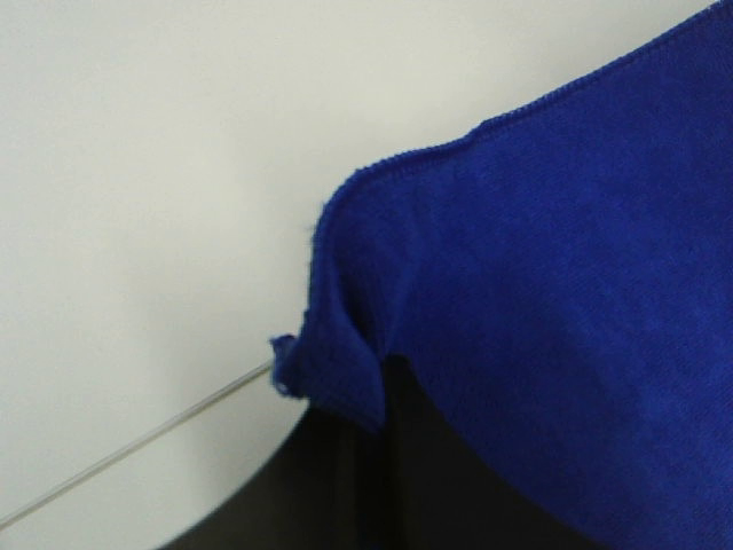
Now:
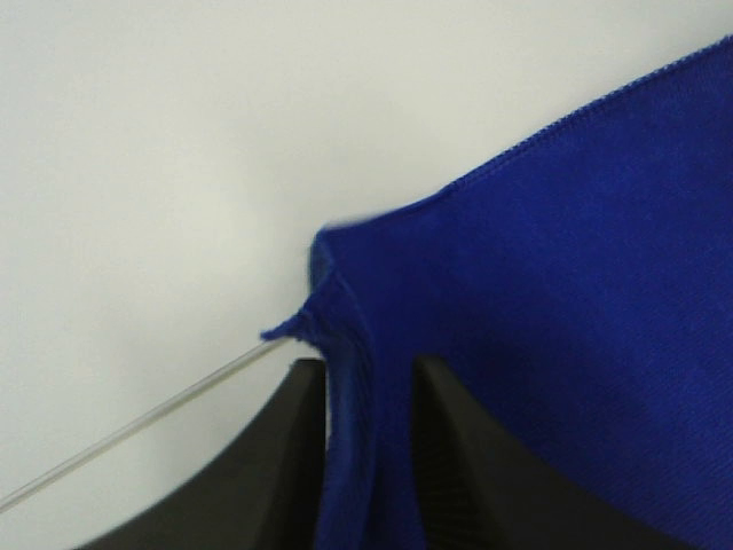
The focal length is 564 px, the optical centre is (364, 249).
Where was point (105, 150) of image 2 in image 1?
[128, 193]
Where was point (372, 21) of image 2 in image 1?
[358, 88]
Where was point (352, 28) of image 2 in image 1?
[341, 93]
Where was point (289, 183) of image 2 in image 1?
[287, 228]
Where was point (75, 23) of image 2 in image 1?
[97, 76]
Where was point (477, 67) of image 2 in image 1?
[444, 133]
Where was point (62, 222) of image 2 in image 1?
[91, 256]
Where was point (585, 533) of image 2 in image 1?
on the gripper
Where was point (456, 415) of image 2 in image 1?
on the gripper
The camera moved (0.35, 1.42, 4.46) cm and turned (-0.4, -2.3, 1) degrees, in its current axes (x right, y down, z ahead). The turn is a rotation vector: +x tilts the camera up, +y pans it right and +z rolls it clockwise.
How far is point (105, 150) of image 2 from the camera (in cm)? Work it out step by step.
In image 1: (128, 193)
Lens distortion: small
With the camera's turn undone = (128, 193) rotated by (0.4, 2.3, -1) degrees = (153, 194)
Parallax in x = 153 - 105 = 48 px
Pixels from centre = 153 - 364 = -211 px
Depth = (focal length · move right - pixels from centre · move ahead) / parallax = (564 · 0.35 - (-211) · 4.46) / 48 = (197.4 - (-941.06)) / 48 = 1138.46 / 48 = 23.7 cm
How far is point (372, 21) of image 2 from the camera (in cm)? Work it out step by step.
In image 1: (358, 88)
Lens distortion: small
With the camera's turn undone = (358, 88) rotated by (0.4, 2.3, -1) degrees = (378, 84)
Parallax in y = 84 - 21 = 63 px
Pixels from centre = 84 - 249 = -165 px
Depth = (focal length · move down - pixels from centre · move ahead) / parallax = (564 · 1.42 - (-165) · 4.46) / 63 = (800.88 - (-735.9)) / 63 = 1536.78 / 63 = 24.4 cm
